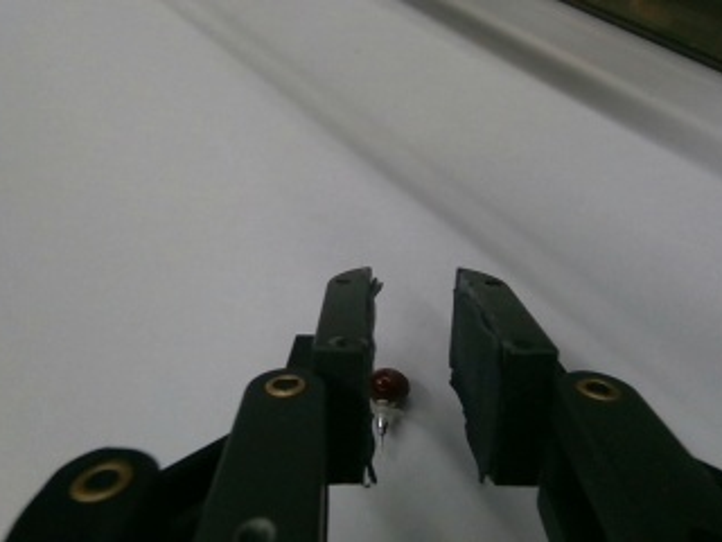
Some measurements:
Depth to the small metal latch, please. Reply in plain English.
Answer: The camera can't see the small metal latch from here.
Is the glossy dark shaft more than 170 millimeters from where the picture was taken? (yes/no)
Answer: I don't see any glossy dark shaft in this image.
Can you see the small red-headed pin? (yes/no)
Answer: Yes
